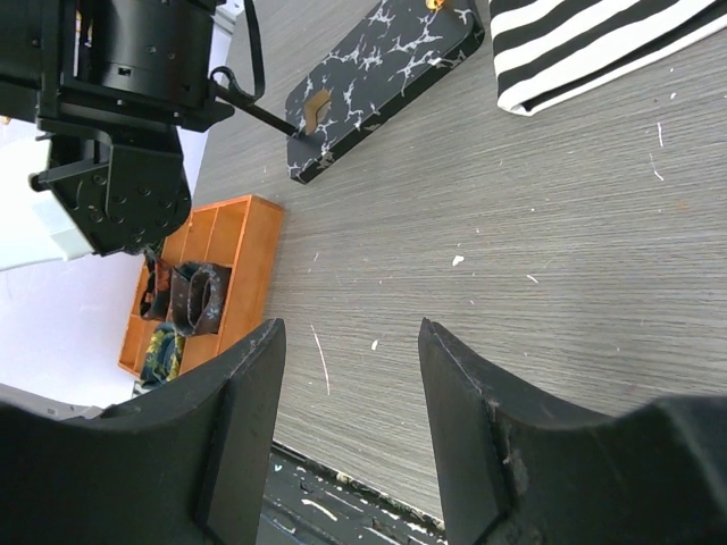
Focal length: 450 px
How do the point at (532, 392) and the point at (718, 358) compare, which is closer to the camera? the point at (532, 392)
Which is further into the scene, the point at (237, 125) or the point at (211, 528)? the point at (237, 125)
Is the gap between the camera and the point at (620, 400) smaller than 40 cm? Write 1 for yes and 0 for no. 1
